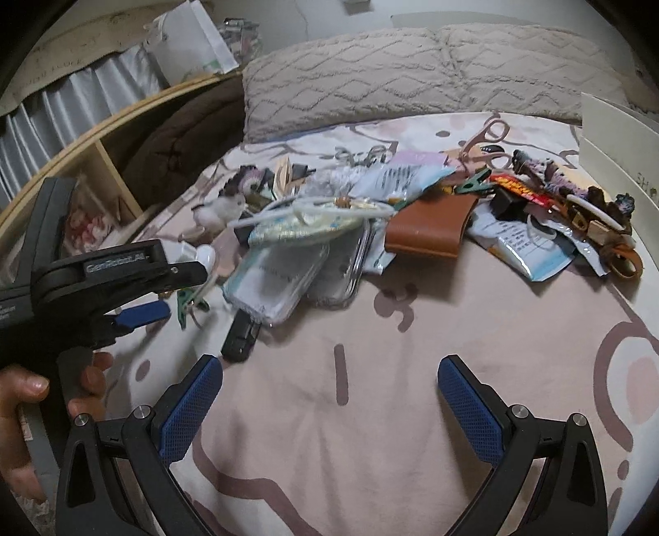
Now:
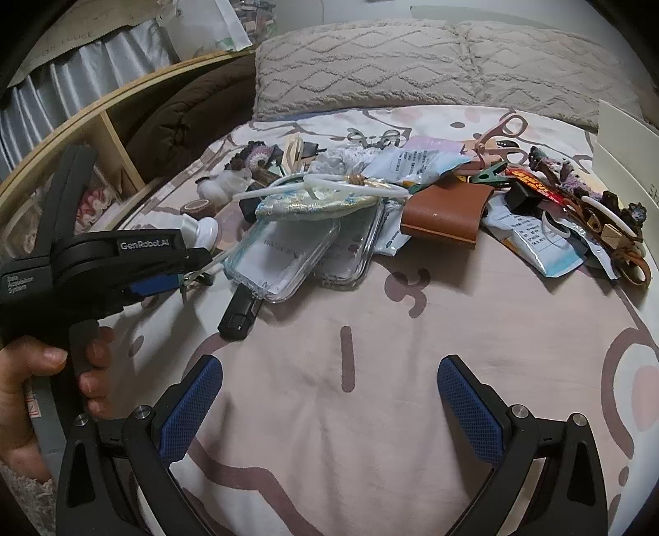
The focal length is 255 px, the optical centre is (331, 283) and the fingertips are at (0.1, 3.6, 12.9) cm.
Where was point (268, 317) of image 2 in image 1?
[267, 339]
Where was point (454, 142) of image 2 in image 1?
[438, 153]
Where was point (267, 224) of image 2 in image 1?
[261, 251]
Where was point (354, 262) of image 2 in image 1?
[344, 283]
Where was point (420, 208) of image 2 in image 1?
[403, 226]
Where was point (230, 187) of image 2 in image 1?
[224, 213]
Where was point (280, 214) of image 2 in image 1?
[271, 242]
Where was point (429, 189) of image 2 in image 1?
[413, 205]
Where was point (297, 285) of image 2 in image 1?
[292, 307]
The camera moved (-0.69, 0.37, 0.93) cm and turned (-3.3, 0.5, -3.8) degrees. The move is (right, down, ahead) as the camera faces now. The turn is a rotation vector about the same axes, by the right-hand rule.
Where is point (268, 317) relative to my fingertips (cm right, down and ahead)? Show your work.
In image 1: (267, 339)
Lens distortion: small
With the camera's turn undone = (267, 339) rotated by (3.3, -0.5, 3.8) degrees = (262, 320)
Parallax in x = 262 − 268 = -6 px, too small to triangulate
Depth ≈ 15.9 cm
Right of the camera ≈ -4.1 cm
Down from the camera ≈ 2.2 cm
From the fingertips = (right, down, depth) − fingertips = (-4.1, 2.2, 15.9) − (0.1, 3.6, 12.9) = (-4.2, -1.4, 3.0) cm
Between the fingers? no
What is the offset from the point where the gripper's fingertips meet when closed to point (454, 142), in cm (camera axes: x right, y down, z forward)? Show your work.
In image 1: (438, 153)
Lens distortion: too large to triangulate
Depth ≈ 20.8 cm
Right of the camera ≈ 12.5 cm
Down from the camera ≈ -14.4 cm
From the fingertips = (right, down, depth) − fingertips = (12.5, -14.4, 20.8) − (0.1, 3.6, 12.9) = (12.4, -18.0, 7.9) cm
Between the fingers? no
